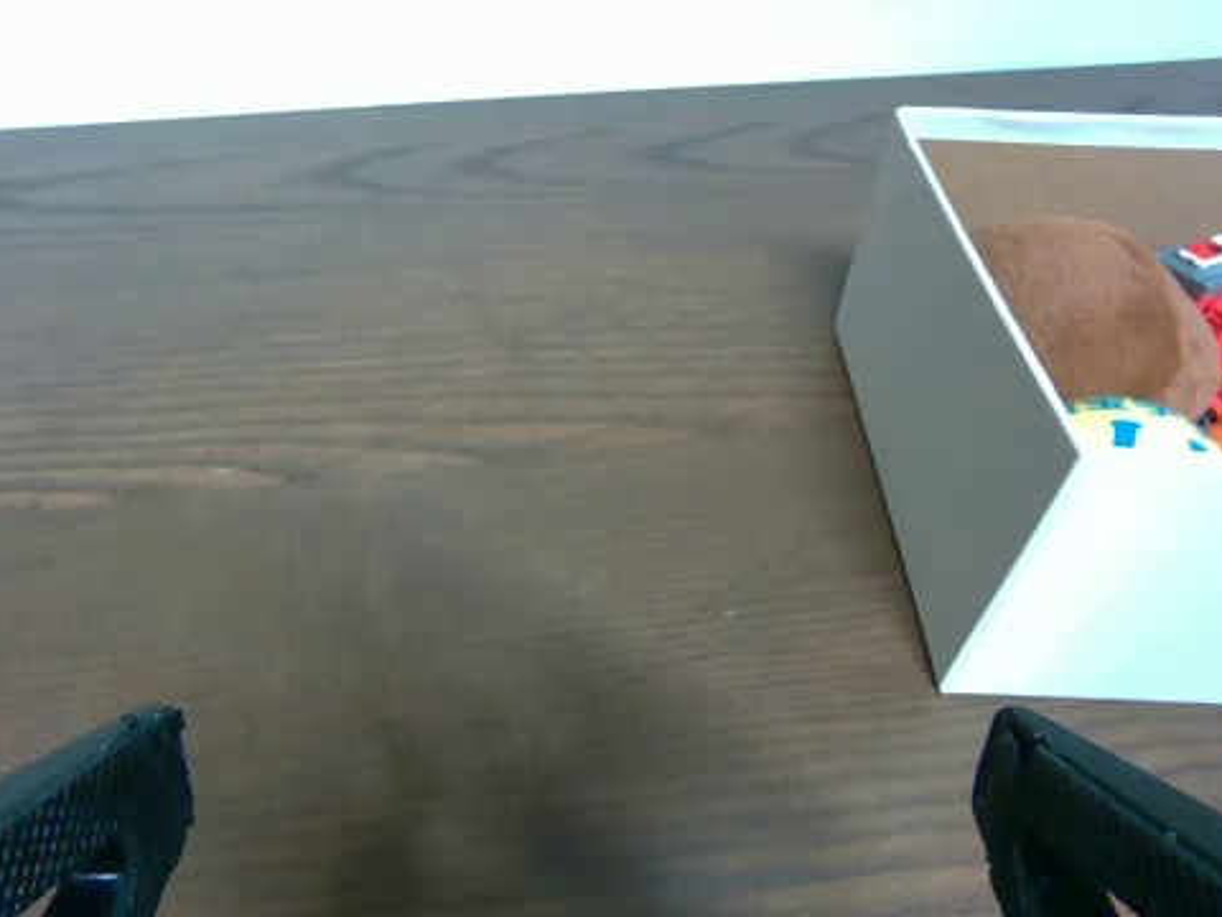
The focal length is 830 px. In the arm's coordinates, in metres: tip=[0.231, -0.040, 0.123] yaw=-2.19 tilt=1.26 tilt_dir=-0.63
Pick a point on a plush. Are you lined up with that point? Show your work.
Plush: at (1088, 301)
Where the gripper would land if it went straight down: below the image
Error right in the image ~ 0.161 m
Error up in the image ~ 0.172 m
Image right, in the arm's axes = (cos(yaw), sin(yaw)) = (cos(-2.19), sin(-2.19)) = (-0.580, -0.814)
Image up, in the arm's axes = (-sin(yaw), cos(yaw)) = (0.814, -0.580)
Move = error right * image right + error up * image up = 0.161 * (-0.580, -0.814) + 0.172 * (0.814, -0.580) = (0.047, -0.231) m
Goal = tip + move = (0.231, -0.040) + (0.047, -0.231) = (0.278, -0.271) m
Length of the move = sqrt(0.047**2 + (-0.231)**2) = 0.236 m
Lined up (within 0.02 m)? 0.236 >= 0.02, so no
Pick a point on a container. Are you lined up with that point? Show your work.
Container: at (1027, 510)
Where the gripper would land if it went straight down: below the image
Error right in the image ~ 0.111 m
Error up in the image ~ 0.089 m
Image right, in the arm's axes = (cos(yaw), sin(yaw)) = (cos(-2.19), sin(-2.19)) = (-0.580, -0.814)
Image up, in the arm's axes = (-sin(yaw), cos(yaw)) = (0.814, -0.580)
Move = error right * image right + error up * image up = 0.111 * (-0.580, -0.814) + 0.089 * (0.814, -0.580) = (0.008, -0.142) m
Goal = tip + move = (0.231, -0.040) + (0.008, -0.142) = (0.239, -0.182) m
Length of the move = sqrt(0.008**2 + (-0.142)**2) = 0.142 m
Lined up (within 0.02 m)? 0.142 >= 0.02, so no
